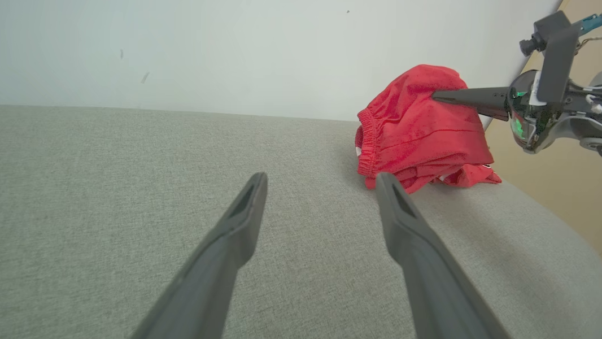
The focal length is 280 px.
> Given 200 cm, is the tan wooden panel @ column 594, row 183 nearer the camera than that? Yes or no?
Yes.
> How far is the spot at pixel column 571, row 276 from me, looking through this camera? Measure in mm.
Estimated at 320 mm.
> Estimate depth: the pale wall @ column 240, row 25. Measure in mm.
I'd estimate 503 mm.
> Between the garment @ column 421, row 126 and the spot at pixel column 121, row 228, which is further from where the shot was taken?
The garment @ column 421, row 126 is further.
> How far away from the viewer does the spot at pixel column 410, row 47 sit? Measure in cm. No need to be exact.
Maybe 70 cm.
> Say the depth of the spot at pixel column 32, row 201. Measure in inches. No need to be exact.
I'd estimate 8 in.
